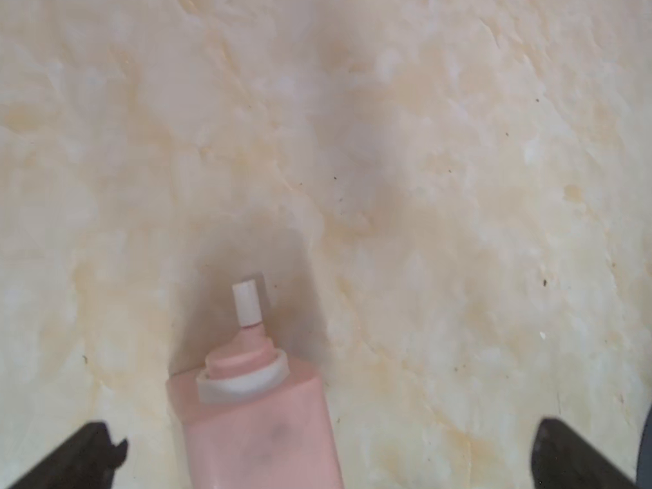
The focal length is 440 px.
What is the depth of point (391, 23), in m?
0.298
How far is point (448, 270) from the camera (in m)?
0.292
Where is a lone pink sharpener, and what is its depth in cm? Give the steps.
Pixel: (263, 471)
Edge pixels: (186, 452), (331, 422)
Span in pixels = √((331 - 186)² + (452 - 422)²) = 148 px
Real span ≈ 5.2 cm
Distance = focal length · real span / span in pixels = 440 · 5.2 / 148 = 15.5 cm
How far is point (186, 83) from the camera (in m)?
0.235
